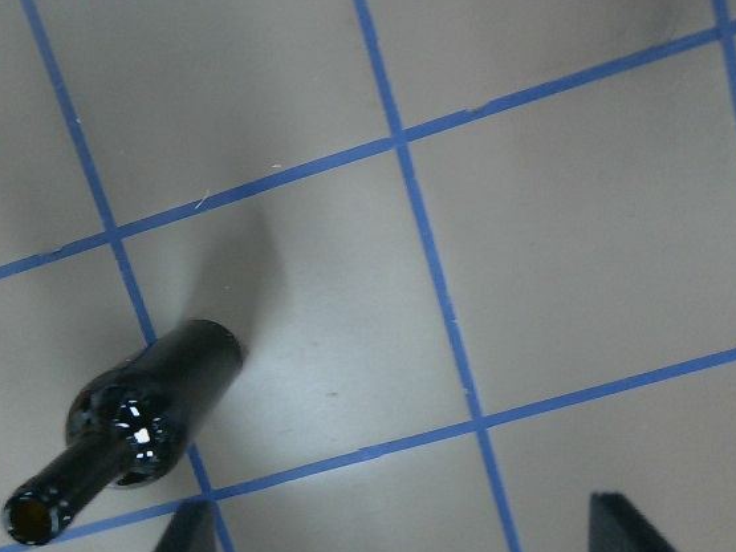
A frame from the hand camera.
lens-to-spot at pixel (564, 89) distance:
45.5 cm.
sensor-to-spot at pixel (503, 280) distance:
48.2 cm.
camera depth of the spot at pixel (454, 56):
45.4 cm.
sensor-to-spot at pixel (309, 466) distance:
51.8 cm.
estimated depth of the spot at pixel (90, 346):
50.8 cm.
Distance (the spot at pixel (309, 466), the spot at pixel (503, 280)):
22.4 cm.
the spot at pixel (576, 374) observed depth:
49.3 cm.
